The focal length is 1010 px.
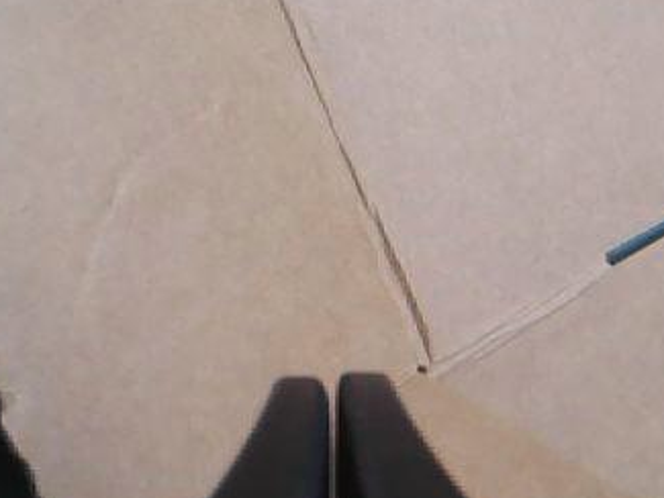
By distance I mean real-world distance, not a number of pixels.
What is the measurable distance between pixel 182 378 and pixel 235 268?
0.026 metres

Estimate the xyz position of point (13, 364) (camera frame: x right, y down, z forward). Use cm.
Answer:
(-6.4, 2.3, 20.4)

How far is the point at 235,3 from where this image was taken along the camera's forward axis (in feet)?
0.749

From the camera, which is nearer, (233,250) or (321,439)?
(321,439)

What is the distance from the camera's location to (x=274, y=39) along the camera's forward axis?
23.1 centimetres

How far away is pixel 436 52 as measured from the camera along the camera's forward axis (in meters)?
0.247

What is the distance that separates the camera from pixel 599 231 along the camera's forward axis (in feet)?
0.861

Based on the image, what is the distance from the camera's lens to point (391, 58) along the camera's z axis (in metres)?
0.242

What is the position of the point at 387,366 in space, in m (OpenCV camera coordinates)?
(0.013, 0.027, 0.237)

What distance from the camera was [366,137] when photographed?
0.238 meters

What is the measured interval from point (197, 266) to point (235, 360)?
0.022 m

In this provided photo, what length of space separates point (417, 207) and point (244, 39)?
0.057 metres

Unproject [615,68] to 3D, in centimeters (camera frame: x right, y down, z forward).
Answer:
(7.6, -4.8, 26.7)

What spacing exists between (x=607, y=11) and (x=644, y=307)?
0.260 feet

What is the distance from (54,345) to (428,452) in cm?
12.7

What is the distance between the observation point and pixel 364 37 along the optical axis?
0.239 metres

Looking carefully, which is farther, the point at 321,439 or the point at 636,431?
the point at 636,431

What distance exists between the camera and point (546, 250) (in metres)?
0.256

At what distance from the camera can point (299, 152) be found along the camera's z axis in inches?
9.13

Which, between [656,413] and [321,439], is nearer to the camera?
[321,439]

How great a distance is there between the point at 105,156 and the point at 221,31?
4.0 cm
